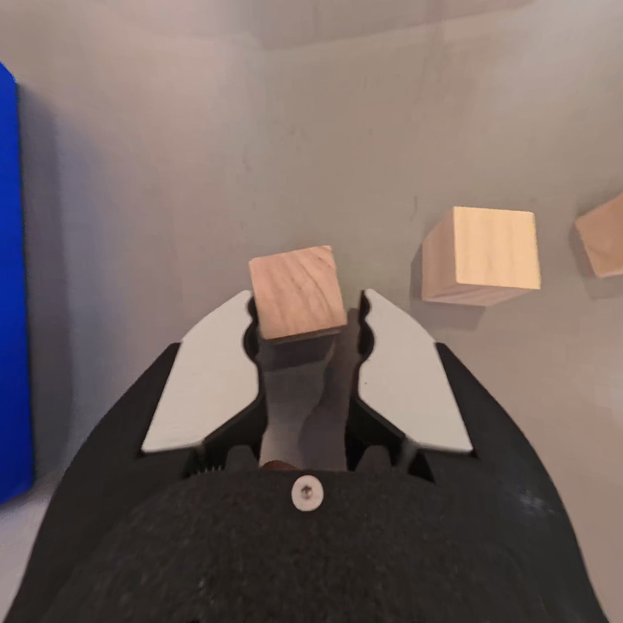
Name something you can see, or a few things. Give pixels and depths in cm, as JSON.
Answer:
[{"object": "grey table", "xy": [202, 185], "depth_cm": 17.0}, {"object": "end cube", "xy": [298, 292], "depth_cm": 11.9}]

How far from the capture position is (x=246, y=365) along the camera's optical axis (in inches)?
3.21

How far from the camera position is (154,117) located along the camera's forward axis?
179 mm

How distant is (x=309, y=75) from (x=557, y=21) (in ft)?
0.639

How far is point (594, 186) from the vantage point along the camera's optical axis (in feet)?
0.567

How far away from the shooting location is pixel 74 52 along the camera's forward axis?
18.7 centimetres

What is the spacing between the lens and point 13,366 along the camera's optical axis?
0.453 feet

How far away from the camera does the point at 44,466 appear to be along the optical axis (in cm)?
13.9

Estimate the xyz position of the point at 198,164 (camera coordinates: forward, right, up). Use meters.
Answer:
(0.173, -0.075, 0.097)

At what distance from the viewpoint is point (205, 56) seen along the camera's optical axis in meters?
0.189

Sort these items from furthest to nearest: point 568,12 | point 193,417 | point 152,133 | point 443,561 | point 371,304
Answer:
1. point 568,12
2. point 152,133
3. point 371,304
4. point 193,417
5. point 443,561

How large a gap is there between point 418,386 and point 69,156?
0.247 meters

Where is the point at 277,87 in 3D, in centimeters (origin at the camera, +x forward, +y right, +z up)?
(18.5, -2.4, 15.8)

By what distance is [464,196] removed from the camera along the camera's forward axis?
6.73 inches

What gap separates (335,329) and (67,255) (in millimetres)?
171

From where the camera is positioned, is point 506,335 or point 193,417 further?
point 506,335

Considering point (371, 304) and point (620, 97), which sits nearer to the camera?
point (371, 304)

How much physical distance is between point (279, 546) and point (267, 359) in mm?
111
